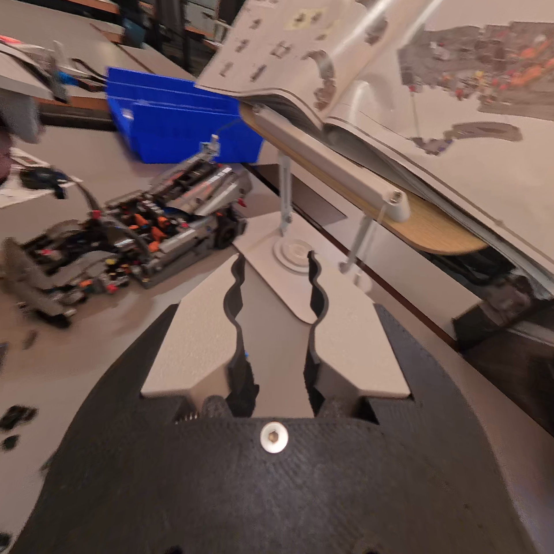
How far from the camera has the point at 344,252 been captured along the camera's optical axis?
0.435 meters

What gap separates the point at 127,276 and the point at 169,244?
0.191ft

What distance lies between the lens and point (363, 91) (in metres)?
0.216

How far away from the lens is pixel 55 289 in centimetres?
22.9

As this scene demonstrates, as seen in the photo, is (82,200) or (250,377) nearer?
(250,377)

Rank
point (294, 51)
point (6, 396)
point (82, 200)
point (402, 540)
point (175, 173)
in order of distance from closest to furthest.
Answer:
point (402, 540) < point (6, 396) < point (294, 51) < point (175, 173) < point (82, 200)

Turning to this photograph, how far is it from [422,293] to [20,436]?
51.6 cm

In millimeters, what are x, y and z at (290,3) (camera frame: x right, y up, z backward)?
(17, 356, -302)

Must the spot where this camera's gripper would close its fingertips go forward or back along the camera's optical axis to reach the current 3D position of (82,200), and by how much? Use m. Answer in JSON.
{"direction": "forward", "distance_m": 0.201}

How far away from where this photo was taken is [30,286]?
0.716 ft

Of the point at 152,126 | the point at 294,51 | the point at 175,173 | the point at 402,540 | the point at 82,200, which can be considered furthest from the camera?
the point at 152,126

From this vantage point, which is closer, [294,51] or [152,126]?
[294,51]

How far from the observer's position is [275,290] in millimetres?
326

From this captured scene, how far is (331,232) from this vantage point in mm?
470

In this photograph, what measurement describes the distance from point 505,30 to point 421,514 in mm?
325

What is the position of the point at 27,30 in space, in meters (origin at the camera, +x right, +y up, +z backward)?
(-0.832, 0.822, -0.776)

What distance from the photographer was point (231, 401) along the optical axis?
0.221m

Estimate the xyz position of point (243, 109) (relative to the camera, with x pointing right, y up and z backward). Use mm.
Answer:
(-45, 222, -309)

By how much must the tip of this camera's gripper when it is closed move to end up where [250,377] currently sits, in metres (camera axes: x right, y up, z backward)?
(-0.028, -0.119, -0.088)

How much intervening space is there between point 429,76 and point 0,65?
30.4 cm

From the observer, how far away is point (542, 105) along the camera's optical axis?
0.176m

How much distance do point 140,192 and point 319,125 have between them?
248 mm

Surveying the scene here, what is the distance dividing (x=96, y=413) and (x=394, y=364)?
3.17 inches

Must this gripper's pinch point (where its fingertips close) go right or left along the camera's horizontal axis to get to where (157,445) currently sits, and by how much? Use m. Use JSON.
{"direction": "left", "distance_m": 0.025}

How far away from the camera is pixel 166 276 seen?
0.956 ft

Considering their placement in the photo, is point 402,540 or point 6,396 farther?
point 6,396

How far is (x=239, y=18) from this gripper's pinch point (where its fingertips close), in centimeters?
41.3
